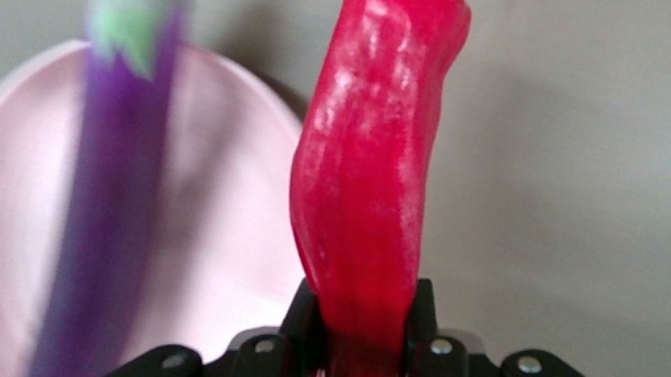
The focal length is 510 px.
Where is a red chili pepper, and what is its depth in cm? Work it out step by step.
Location: (359, 170)
Endpoints: (305, 124), (429, 153)
Apparent span = √((429 − 305)² + (153 − 124)²) = 127 px
True span ≈ 2.8 cm
Depth = focal length × true span ÷ apparent span = 510 × 2.8 ÷ 127 = 11.2 cm
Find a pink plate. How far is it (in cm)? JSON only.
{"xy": [225, 275], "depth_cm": 23.2}
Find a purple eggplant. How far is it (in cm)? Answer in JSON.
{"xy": [137, 5], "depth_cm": 17.9}
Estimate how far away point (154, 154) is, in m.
0.20
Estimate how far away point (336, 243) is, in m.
0.12
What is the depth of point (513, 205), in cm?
22.3
